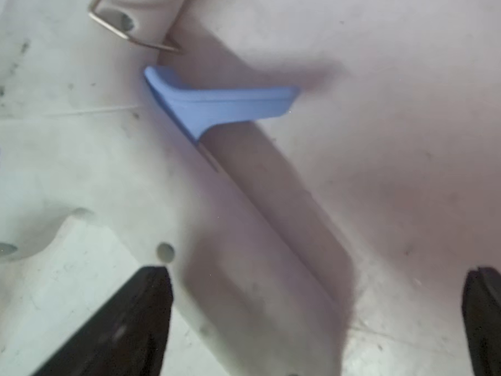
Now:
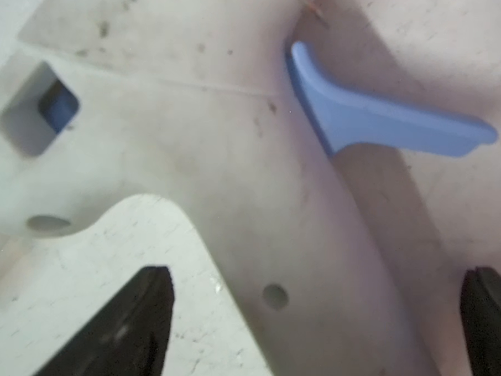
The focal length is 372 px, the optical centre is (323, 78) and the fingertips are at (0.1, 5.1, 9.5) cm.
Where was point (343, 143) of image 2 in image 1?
[201, 130]
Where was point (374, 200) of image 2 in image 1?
[255, 173]
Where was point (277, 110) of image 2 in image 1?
[140, 116]
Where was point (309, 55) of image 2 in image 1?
[158, 73]
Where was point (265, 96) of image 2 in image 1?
[128, 108]
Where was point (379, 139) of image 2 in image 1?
[223, 118]
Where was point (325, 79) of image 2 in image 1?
[171, 86]
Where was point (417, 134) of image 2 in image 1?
[244, 106]
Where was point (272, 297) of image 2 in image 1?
[163, 254]
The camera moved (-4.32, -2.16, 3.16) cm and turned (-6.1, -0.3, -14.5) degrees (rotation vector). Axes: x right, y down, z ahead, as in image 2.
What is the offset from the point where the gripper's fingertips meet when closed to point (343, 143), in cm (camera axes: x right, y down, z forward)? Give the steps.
Same point in image 1: (201, 130)
Lens distortion: small
Corrected for the turn = (201, 130) rotated by (6.1, 0.3, 14.5) degrees = (200, 59)
Disparity in x = 200 - 343 = -143 px
Pixels from centre = 200 - 323 = -123 px
Depth = (focal length * move right - pixels from centre * move ahead) / disparity = (372 * (-4.32) - (-123) * 3.16) / (-143) = (-1607.04 - (-388.68)) / (-143) = -1218.36 / (-143) = 8.5 cm
Right of the camera = (x - centre x) * depth / focal length = (343 - 323) * 8.5 / 372 = 0.5 cm
Down from the camera = (y - centre y) * depth / focal length = (143 - 78) * 8.5 / 372 = 1.5 cm
From the fingertips = (right, down, depth) - fingertips = (0.5, 1.5, 8.5) - (0.1, 5.1, 9.5) = (0.4, -3.6, -1.0) cm
Between the fingers? no
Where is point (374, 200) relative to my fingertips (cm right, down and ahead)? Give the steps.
Same point in image 1: (255, 173)
Lens distortion: small
Corrected for the turn = (255, 173) rotated by (6.1, 0.3, 14.5) degrees = (242, 113)
Disparity in x = 242 - 374 = -132 px
Pixels from centre = 242 - 323 = -81 px
Depth = (focal length * move right - pixels from centre * move ahead) / disparity = (372 * (-4.32) - (-81) * 3.16) / (-132) = (-1607.04 - (-255.96)) / (-132) = -1351.08 / (-132) = 10.2 cm
Right of the camera ~ 1.4 cm
Down from the camera ~ 3.1 cm
From the fingertips = (right, down, depth) - fingertips = (1.4, 3.1, 10.2) - (0.1, 5.1, 9.5) = (1.3, -2.0, 0.7) cm
Between the fingers? maybe
